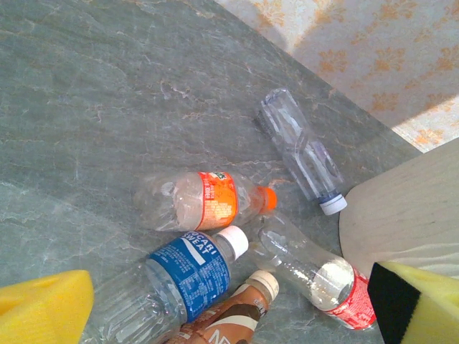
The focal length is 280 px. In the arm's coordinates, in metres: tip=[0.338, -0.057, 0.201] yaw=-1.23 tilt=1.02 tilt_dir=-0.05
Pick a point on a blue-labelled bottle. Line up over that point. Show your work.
Blue-labelled bottle: at (142, 306)
Spot straight below the gripper: (130, 294)
Gap right in the image: about 0.008 m
Gap up in the image: about -0.007 m
Image right, in the arm's axes = (cos(yaw), sin(yaw)) = (cos(-1.23), sin(-1.23)) = (0.334, -0.942)
Image up, in the arm's axes = (-sin(yaw), cos(yaw)) = (0.942, 0.334)
Move = gap right * image right + gap up * image up = 0.008 * (0.334, -0.942) + (-0.007) * (0.942, 0.334) = (-0.004, -0.010) m
Target = tip + move = (0.338, -0.057) + (-0.004, -0.010) = (0.334, -0.067) m
Distance to move = sqrt((-0.004)^2 + (-0.010)^2) = 0.011 m
Already lined up (within 0.02 m)? 0.011 < 0.02, so yes
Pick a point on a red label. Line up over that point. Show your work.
Red label: at (356, 314)
Spot straight below the gripper: (130, 294)
Gap right in the image: about 0.231 m
Gap up in the image: about -0.015 m
Image right, in the arm's axes = (cos(yaw), sin(yaw)) = (cos(-1.23), sin(-1.23)) = (0.334, -0.942)
Image up, in the arm's axes = (-sin(yaw), cos(yaw)) = (0.942, 0.334)
Move = gap right * image right + gap up * image up = 0.231 * (0.334, -0.942) + (-0.015) * (0.942, 0.334) = (0.063, -0.223) m
Target = tip + move = (0.338, -0.057) + (0.063, -0.223) = (0.401, -0.280) m
Distance to move = sqrt(0.063^2 + (-0.223)^2) = 0.232 m
Already lined up (within 0.02 m)? 0.232 >= 0.02, so no
